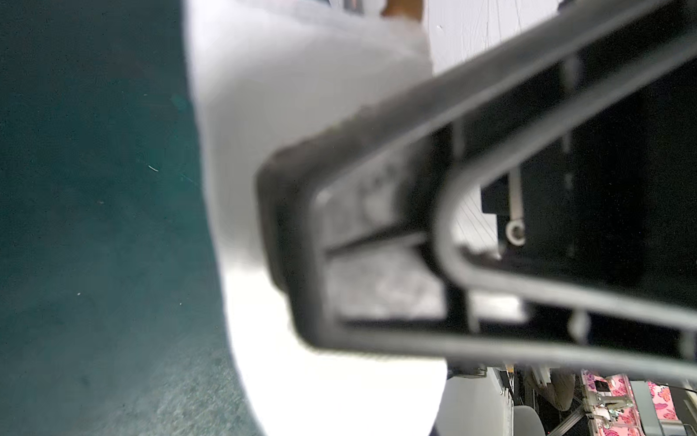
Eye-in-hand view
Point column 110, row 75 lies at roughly 23.6cm from the camera.
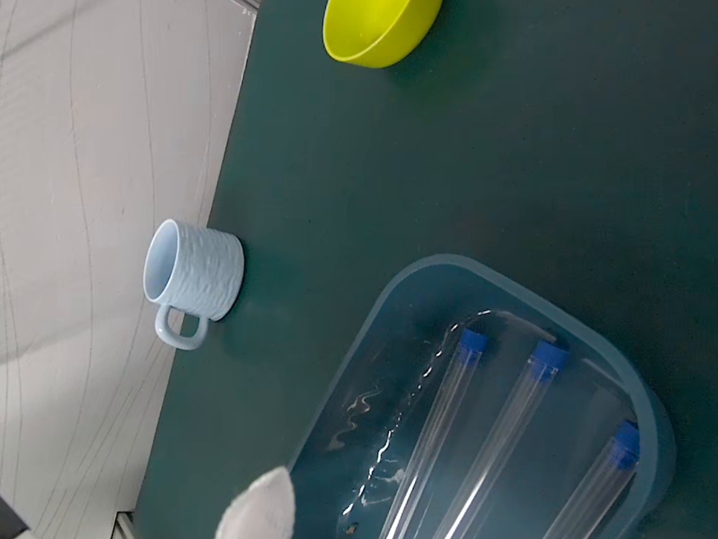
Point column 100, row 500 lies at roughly 60.8cm from the camera.
